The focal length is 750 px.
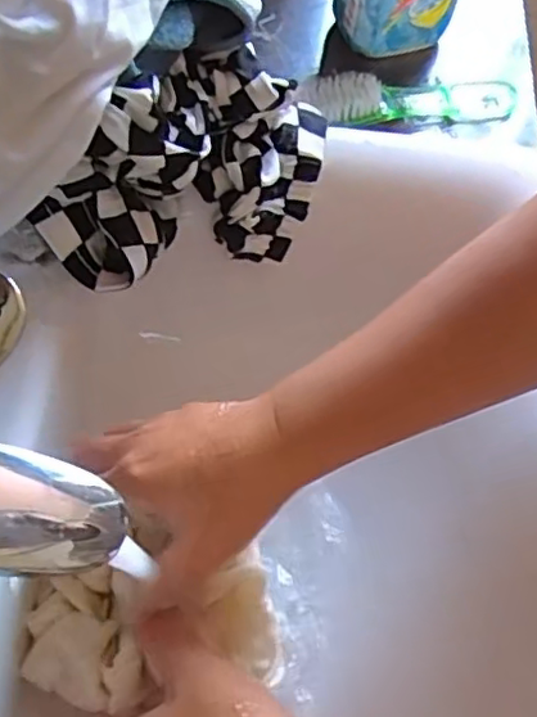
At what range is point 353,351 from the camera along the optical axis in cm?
33.9

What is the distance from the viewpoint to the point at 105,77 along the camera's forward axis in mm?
321

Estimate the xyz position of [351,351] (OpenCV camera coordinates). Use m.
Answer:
(0.036, -0.004, 0.339)

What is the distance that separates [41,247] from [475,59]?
1.18 metres

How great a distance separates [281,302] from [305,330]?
3.1 cm

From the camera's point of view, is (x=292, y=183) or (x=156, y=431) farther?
(x=292, y=183)

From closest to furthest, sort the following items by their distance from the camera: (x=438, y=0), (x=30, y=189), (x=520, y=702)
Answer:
(x=30, y=189) → (x=520, y=702) → (x=438, y=0)

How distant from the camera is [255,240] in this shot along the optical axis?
44.3cm

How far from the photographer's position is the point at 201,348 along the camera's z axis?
53.6 centimetres

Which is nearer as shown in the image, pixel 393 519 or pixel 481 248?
pixel 481 248

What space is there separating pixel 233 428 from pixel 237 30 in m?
0.21

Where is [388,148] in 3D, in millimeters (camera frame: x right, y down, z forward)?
(72, -129, 464)

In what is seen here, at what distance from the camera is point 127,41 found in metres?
0.33

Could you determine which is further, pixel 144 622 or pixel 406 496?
pixel 406 496

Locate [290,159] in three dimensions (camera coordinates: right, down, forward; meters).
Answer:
(0.012, -0.117, 0.439)

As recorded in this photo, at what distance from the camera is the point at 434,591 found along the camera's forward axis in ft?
1.43

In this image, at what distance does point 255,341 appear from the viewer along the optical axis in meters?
0.55

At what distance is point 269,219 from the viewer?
1.438 ft

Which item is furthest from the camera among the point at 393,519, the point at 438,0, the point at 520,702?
the point at 438,0

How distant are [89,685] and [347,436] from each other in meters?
0.18

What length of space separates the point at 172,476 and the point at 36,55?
0.624 feet

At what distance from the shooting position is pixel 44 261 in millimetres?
380

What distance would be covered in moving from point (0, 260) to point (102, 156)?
0.246ft
